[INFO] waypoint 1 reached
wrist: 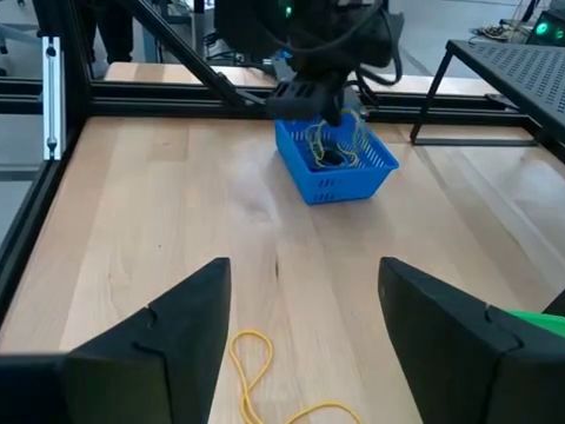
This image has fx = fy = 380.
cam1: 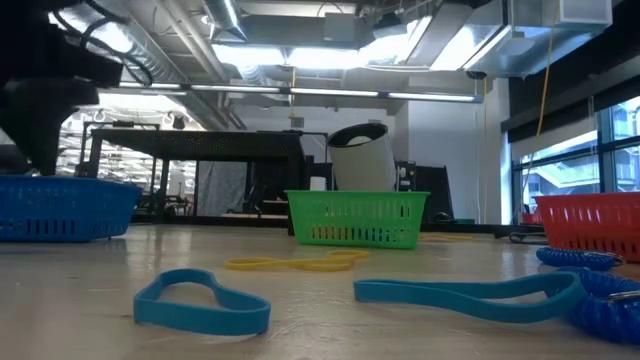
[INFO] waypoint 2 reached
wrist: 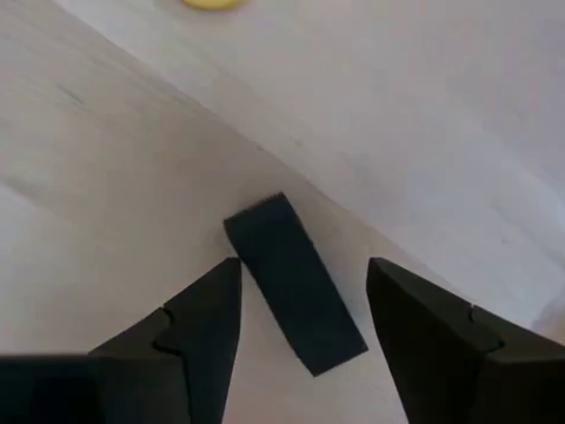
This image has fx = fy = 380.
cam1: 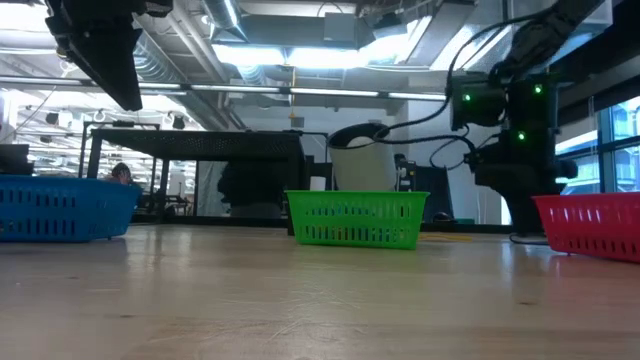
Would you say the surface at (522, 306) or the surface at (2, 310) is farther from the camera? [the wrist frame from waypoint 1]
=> surface at (522, 306)
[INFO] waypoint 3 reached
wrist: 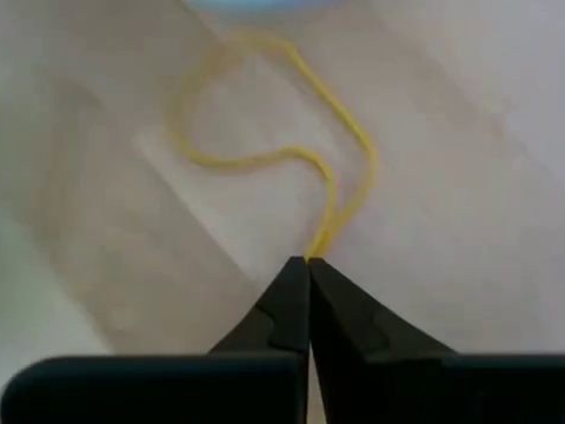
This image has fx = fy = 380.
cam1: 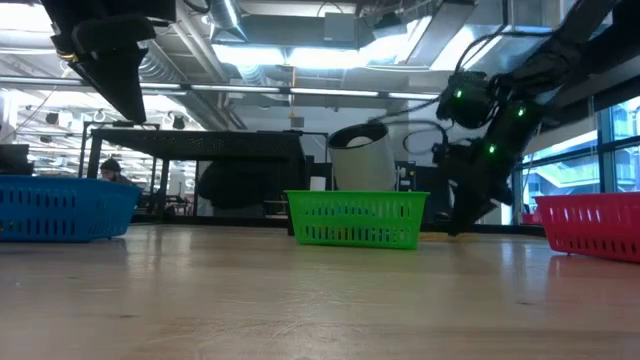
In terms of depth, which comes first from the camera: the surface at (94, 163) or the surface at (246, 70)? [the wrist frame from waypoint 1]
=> surface at (94, 163)
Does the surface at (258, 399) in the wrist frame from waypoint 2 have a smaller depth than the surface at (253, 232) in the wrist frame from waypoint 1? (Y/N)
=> Y
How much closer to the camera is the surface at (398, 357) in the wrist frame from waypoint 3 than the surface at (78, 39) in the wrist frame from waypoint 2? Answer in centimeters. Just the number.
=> 3.9
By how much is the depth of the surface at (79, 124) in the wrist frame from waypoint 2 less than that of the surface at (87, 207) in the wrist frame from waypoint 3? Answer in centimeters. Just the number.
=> 2.7
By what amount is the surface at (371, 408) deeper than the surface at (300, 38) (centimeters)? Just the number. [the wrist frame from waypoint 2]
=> 3.3
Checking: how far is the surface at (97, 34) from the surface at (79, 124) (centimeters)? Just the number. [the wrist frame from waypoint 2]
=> 2.4
